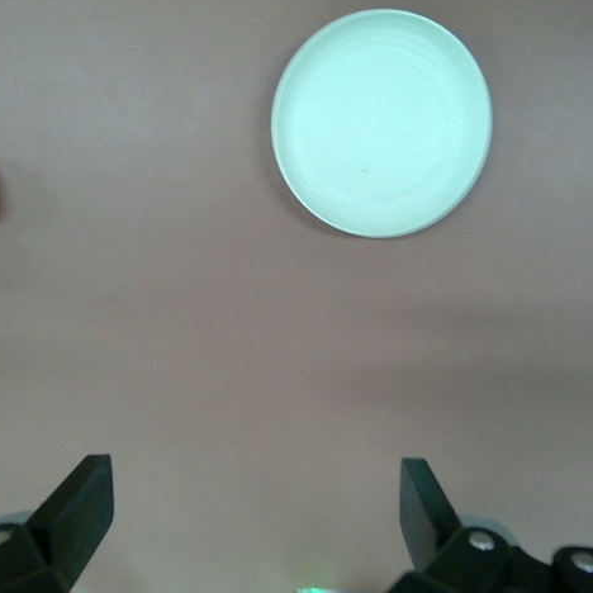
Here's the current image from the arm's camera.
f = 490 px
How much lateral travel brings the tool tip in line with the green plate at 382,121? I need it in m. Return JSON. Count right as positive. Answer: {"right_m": 0.109}
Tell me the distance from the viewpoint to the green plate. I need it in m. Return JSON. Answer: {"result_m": 0.524}
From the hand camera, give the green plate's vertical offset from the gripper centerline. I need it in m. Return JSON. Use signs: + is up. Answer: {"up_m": 0.198}
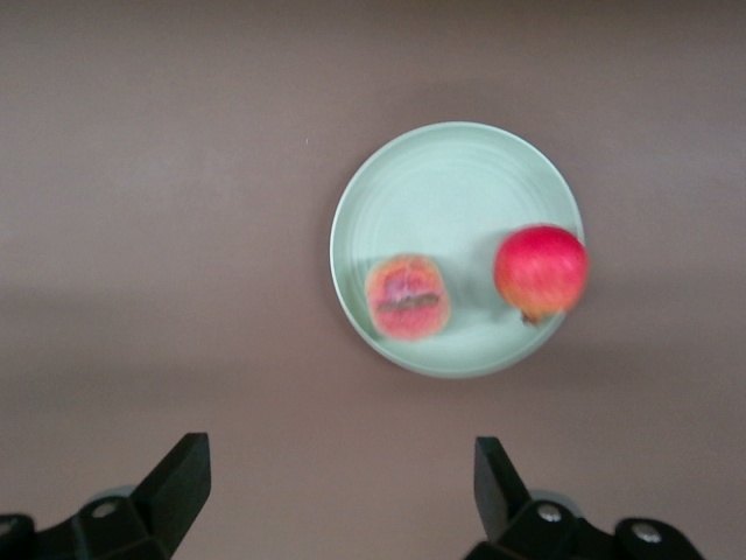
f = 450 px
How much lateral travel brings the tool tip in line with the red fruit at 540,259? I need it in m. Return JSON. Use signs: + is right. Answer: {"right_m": 0.145}
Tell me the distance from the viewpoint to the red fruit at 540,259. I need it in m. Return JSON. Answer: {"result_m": 0.362}
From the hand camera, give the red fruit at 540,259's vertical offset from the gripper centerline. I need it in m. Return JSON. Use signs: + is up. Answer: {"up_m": 0.054}
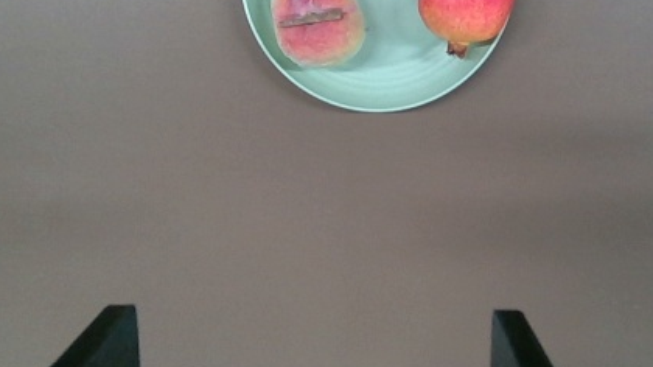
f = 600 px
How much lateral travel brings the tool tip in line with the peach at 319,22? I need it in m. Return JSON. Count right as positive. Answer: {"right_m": -0.016}
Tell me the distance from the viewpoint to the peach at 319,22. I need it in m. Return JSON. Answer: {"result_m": 0.441}
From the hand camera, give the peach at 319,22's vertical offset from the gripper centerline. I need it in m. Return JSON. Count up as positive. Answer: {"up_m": 0.086}
